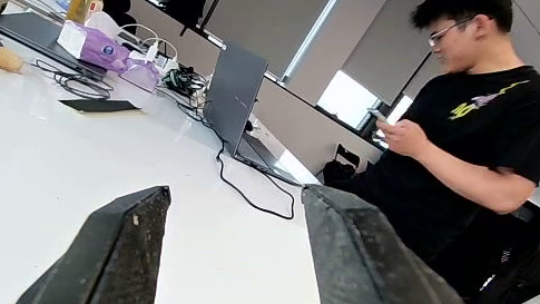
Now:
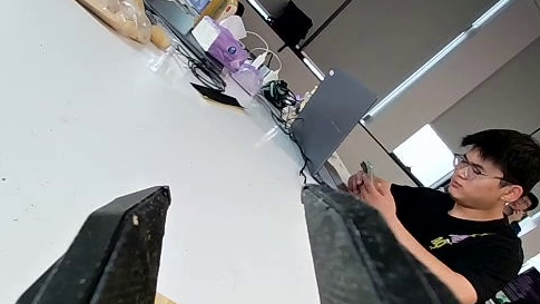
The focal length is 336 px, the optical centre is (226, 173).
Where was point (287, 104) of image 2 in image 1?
[196, 88]
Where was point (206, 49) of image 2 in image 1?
[78, 56]
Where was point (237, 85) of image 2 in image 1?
[131, 84]
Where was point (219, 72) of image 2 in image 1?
[102, 78]
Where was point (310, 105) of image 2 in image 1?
[213, 85]
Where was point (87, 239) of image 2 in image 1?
on the gripper
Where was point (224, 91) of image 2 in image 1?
[110, 97]
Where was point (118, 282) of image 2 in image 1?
on the gripper
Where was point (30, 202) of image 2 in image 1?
out of view
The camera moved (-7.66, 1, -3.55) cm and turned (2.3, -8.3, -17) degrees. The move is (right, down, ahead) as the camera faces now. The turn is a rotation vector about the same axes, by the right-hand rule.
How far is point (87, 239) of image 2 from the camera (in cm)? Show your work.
In image 1: it moves with the camera, so can't triangulate
Depth ≈ 6.8 cm
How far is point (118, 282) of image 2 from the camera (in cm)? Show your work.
In image 1: it moves with the camera, so can't triangulate
Depth ≈ 6.4 cm
